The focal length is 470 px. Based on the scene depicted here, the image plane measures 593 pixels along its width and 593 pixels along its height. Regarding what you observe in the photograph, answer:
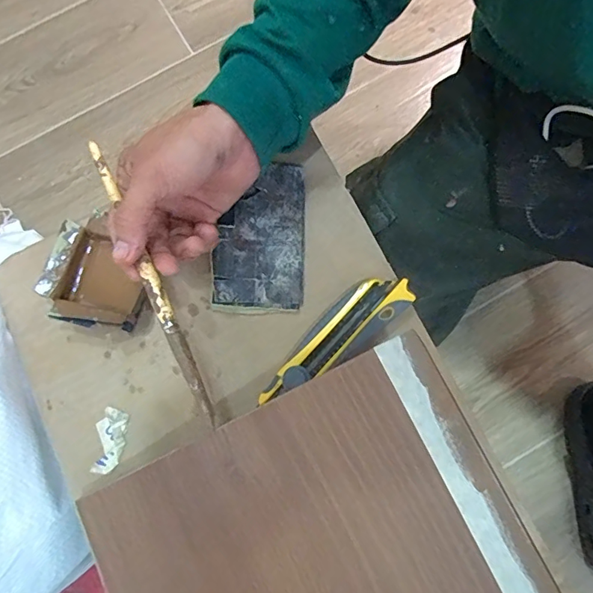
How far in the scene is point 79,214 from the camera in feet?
2.438

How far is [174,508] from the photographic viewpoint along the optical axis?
0.312 metres

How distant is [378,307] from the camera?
0.362 metres

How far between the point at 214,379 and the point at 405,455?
0.162m

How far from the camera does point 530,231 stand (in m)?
0.455

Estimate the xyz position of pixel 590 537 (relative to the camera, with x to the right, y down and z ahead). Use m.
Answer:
(0.380, 0.311, 0.608)

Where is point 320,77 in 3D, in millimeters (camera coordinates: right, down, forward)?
(18, -161, 346)

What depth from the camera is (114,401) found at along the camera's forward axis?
0.367 meters

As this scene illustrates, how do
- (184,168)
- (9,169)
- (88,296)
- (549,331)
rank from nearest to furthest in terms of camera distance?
(184,168)
(88,296)
(549,331)
(9,169)

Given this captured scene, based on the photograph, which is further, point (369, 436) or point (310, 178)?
point (310, 178)

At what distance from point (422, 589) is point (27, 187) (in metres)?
0.782

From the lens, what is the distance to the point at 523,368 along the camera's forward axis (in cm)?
68.5

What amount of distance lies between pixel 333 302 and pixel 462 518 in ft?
0.588

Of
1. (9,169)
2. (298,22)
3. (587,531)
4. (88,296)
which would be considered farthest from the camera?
(9,169)

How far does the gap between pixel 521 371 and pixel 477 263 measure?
0.280m

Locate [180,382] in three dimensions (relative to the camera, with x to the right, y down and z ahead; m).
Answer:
(-0.092, 0.068, 0.374)

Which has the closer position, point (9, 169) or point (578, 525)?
point (578, 525)

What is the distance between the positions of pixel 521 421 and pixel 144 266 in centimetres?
58.6

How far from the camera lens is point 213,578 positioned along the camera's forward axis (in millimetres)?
305

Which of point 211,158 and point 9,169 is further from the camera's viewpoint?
point 9,169

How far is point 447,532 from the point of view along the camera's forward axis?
263mm

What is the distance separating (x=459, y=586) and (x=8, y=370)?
0.335m

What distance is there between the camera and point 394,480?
0.273 metres
